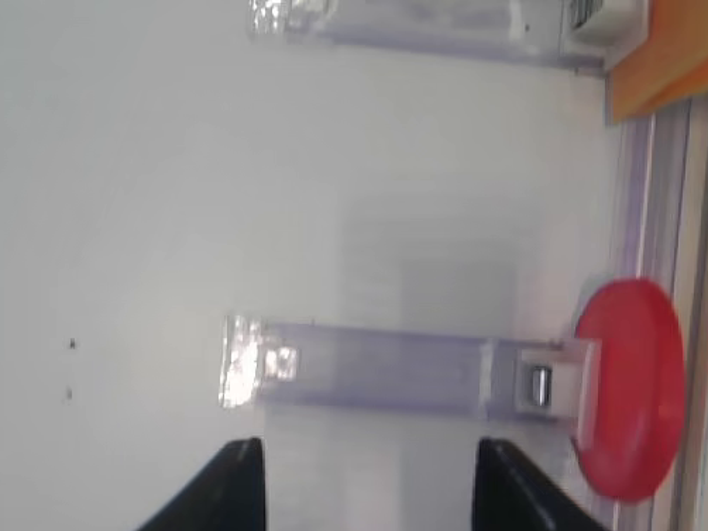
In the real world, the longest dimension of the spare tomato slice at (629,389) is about 7.9 centimeters.
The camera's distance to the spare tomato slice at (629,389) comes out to 23.9 centimeters.
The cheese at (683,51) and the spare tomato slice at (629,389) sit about 11.6 centimeters from each other.
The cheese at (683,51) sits 23.6 centimeters from the camera.
